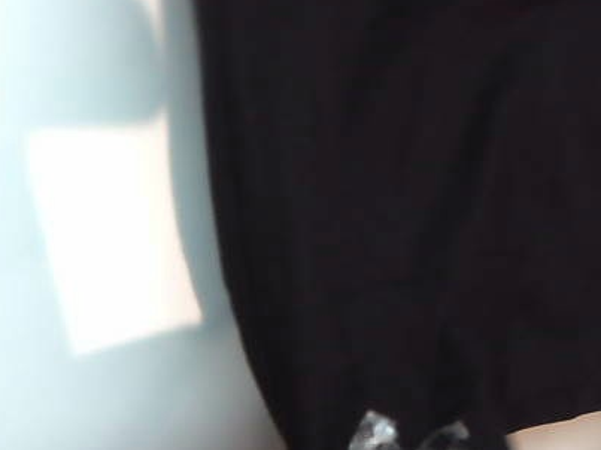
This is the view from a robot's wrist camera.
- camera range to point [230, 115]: 12.9 cm
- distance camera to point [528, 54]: 18.2 cm
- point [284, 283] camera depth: 13.4 cm
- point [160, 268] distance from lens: 13.0 cm
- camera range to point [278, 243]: 13.4 cm
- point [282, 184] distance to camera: 13.4 cm
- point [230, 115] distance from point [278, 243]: 2.6 cm
